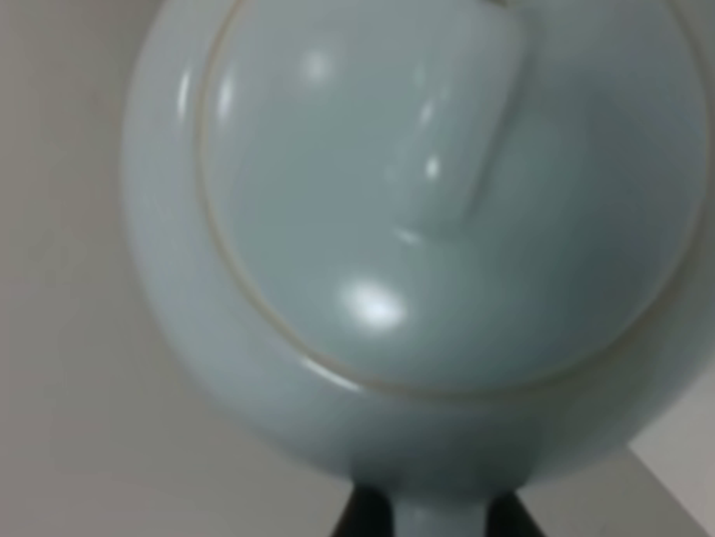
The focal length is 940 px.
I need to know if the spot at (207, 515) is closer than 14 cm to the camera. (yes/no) No
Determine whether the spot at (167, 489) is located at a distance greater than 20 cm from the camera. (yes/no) Yes
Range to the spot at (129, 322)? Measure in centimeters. 27.7 cm
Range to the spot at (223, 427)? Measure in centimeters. 27.7 cm
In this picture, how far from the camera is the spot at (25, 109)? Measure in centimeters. 28.5 cm
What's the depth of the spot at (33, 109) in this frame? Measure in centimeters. 28.5 cm
